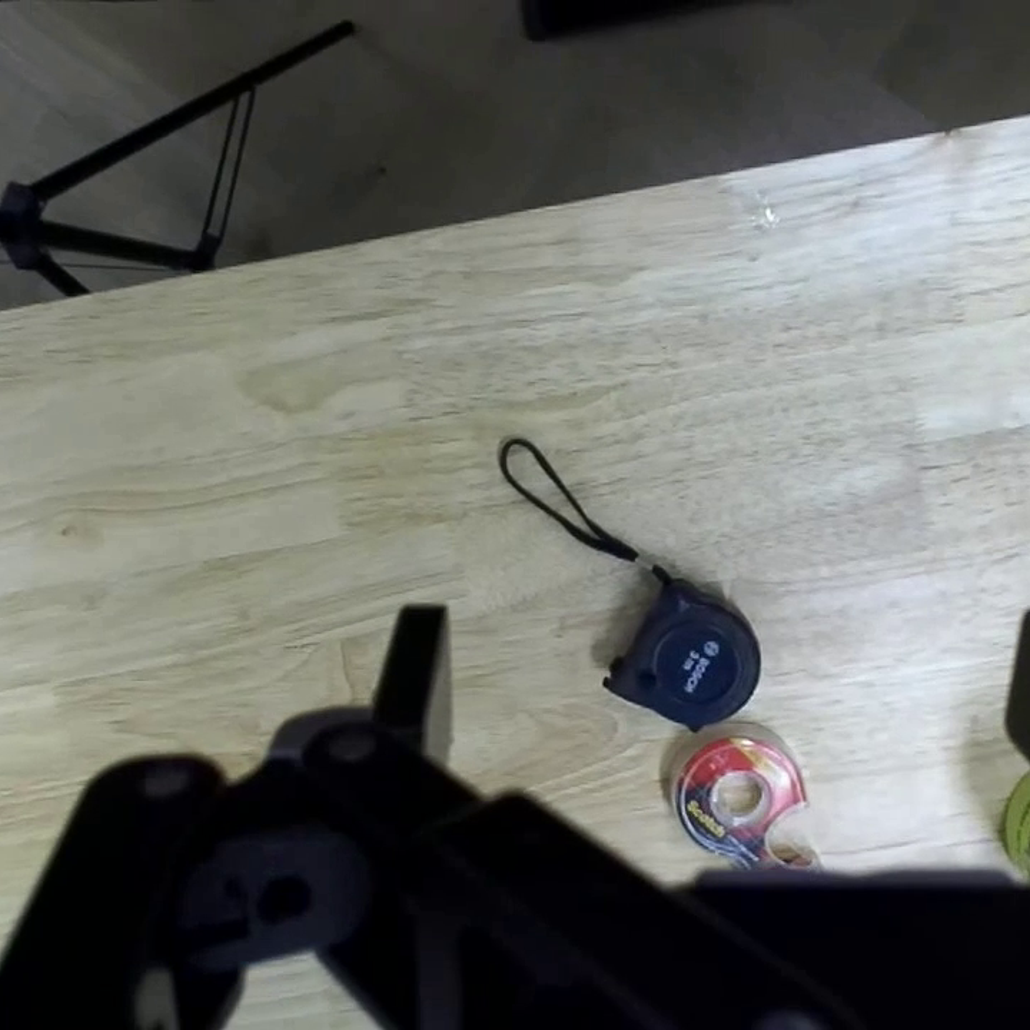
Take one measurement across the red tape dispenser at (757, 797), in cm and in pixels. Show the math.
Physical size ~ 6.2 cm
Endpoints: (677, 812), (804, 789)
Size in the image = sqrt((804 - 677)**2 + (812 - 789)**2) = 129 px
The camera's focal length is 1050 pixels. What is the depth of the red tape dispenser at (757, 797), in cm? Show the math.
Distance = focal length * physical size / size in the image = 1050 * 6.2 / 129 = 50.5 cm
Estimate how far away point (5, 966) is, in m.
0.085
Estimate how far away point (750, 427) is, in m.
0.499
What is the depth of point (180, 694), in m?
0.542
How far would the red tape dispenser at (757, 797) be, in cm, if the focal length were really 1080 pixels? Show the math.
Distance = focal length * physical size / size in the image = 1080 * 6.2 / 129 = 51.9 cm
